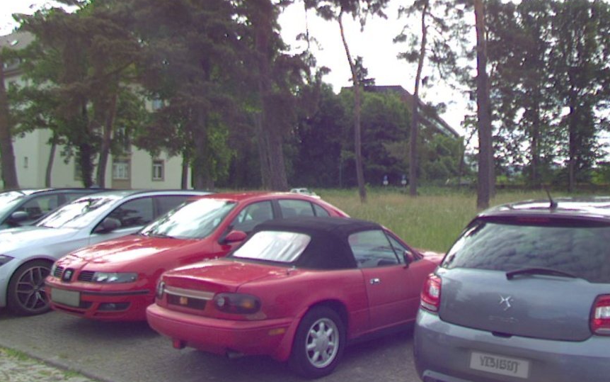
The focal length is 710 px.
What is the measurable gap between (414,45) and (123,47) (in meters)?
45.5

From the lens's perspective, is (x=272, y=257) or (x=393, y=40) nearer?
(x=272, y=257)

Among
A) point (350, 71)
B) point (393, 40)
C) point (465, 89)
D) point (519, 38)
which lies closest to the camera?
point (350, 71)

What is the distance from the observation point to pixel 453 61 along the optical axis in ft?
187

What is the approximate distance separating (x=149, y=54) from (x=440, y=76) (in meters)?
46.8

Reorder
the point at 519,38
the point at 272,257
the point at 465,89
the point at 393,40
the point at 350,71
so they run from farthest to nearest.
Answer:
the point at 393,40 → the point at 465,89 → the point at 519,38 → the point at 350,71 → the point at 272,257

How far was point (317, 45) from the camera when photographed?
18238 mm

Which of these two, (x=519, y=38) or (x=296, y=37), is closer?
(x=296, y=37)

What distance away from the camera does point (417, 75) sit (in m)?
57.3

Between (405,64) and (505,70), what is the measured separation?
407 inches

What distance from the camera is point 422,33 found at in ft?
190

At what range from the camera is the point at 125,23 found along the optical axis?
16842 millimetres

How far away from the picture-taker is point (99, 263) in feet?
24.5

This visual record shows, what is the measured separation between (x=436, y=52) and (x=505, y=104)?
28.5 feet

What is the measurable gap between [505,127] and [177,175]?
36.6 meters

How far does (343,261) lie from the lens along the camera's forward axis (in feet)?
19.9

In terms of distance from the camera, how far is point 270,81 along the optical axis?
1778 centimetres

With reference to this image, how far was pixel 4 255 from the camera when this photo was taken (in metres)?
8.62

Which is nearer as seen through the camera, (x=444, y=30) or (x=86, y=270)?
(x=86, y=270)

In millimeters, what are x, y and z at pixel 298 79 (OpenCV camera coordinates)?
(-126, -2698, 17428)

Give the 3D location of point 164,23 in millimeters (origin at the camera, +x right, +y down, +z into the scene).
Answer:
(-3256, -3830, 16691)

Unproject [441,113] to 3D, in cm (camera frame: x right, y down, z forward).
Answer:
(1224, -680, 6212)

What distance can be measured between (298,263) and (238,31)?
1143 cm
